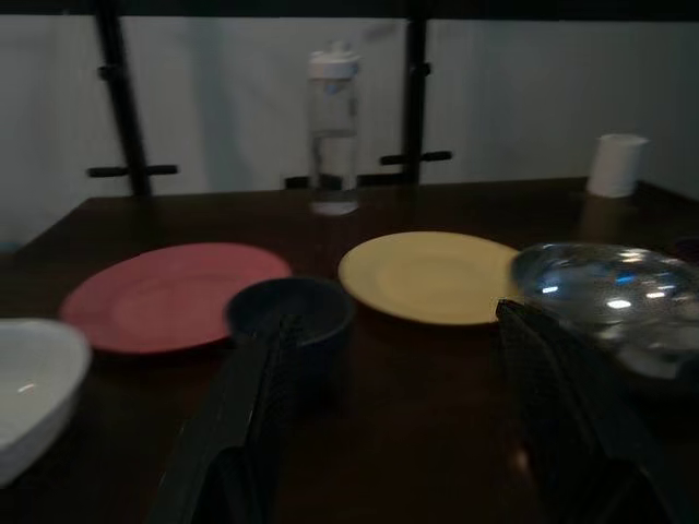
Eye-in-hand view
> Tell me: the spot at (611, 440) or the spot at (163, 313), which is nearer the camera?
Looks like the spot at (611, 440).
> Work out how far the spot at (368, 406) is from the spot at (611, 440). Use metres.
I get 0.256 m.
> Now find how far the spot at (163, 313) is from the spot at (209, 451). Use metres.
My estimate is 0.379 m.
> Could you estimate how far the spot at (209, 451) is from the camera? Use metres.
The depth is 0.066 m.
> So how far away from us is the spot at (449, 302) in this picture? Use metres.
Maybe 0.433 m.
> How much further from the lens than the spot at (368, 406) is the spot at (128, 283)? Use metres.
0.145 m behind.
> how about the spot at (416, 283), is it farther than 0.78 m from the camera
No.
